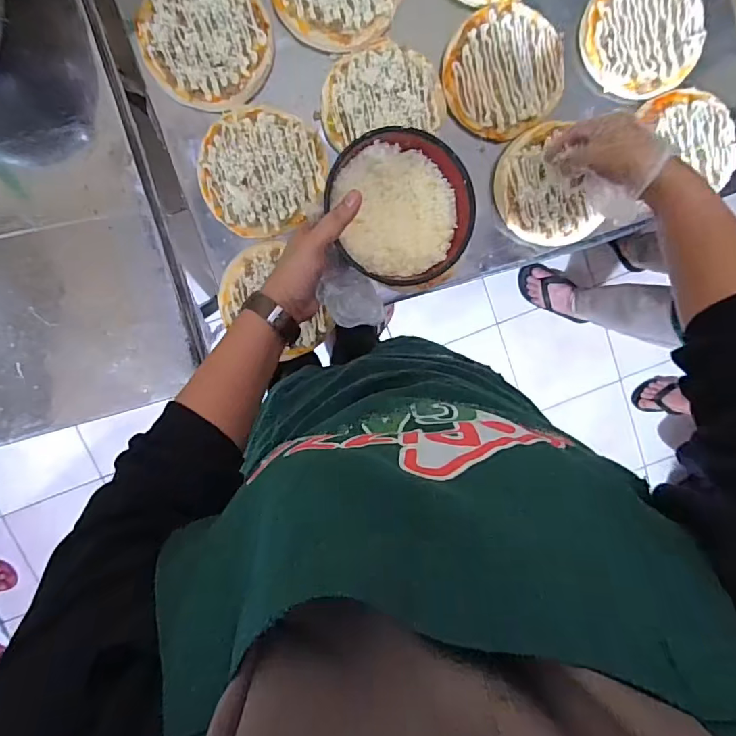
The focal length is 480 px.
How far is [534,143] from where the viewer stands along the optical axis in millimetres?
568

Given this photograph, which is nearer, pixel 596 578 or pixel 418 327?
pixel 596 578

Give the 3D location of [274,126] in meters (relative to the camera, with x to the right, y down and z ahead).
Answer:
(-0.109, -0.284, 0.523)

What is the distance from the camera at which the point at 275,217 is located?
55.3cm

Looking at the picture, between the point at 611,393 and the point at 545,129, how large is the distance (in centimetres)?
116.0

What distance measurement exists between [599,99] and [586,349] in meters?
1.00

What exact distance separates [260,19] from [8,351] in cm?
50.4

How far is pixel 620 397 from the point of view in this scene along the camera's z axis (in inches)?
59.90

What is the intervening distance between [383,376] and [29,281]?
0.45 m

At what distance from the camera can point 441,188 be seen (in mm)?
463

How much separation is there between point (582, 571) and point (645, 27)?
659 millimetres

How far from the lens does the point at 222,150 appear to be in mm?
520

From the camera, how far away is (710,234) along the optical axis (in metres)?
0.38

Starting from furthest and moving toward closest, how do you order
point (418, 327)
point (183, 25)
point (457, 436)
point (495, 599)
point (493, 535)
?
point (418, 327)
point (183, 25)
point (457, 436)
point (493, 535)
point (495, 599)

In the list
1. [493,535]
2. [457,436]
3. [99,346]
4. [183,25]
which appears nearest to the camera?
[493,535]

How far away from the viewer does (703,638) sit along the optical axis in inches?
7.13

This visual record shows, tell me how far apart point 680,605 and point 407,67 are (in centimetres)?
56.1

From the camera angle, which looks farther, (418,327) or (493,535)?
(418,327)

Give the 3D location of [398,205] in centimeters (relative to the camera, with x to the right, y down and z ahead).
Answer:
(3.0, -16.7, 46.9)

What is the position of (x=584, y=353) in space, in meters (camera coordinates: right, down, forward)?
(0.655, -0.056, 1.493)

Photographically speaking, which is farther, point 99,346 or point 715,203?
point 99,346

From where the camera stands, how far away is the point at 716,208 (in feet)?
1.28

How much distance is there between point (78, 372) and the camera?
58.6cm
